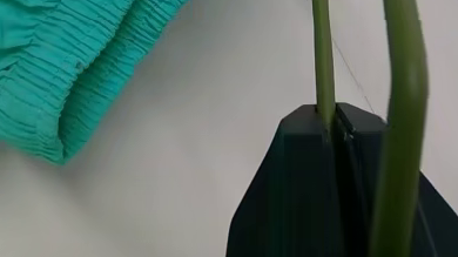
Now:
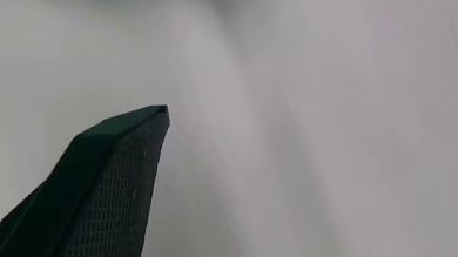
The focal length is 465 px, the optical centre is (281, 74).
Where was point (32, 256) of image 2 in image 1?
on the gripper
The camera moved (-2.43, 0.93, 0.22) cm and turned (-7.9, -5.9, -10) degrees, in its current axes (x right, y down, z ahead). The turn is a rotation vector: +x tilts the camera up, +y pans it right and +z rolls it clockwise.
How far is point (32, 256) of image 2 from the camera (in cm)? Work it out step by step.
Same point in image 1: it moves with the camera, so can't triangulate
Estimated depth ≈ 5.5 cm
